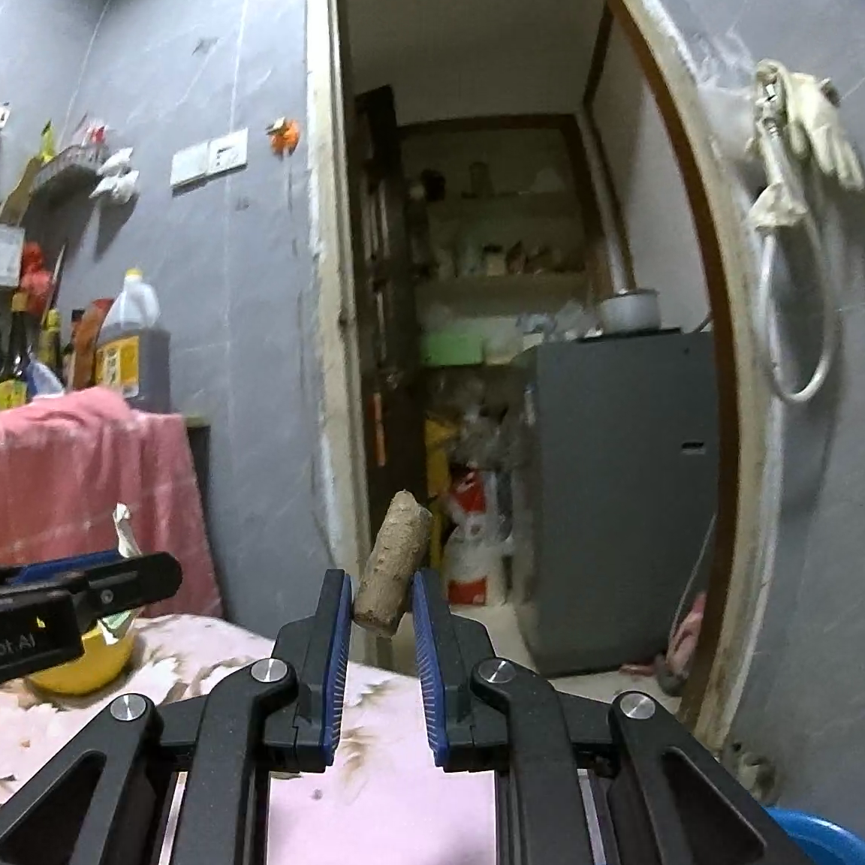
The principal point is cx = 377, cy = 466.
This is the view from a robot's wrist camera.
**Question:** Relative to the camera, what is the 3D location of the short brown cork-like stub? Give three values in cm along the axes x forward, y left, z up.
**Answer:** (12.3, -0.5, -2.6)

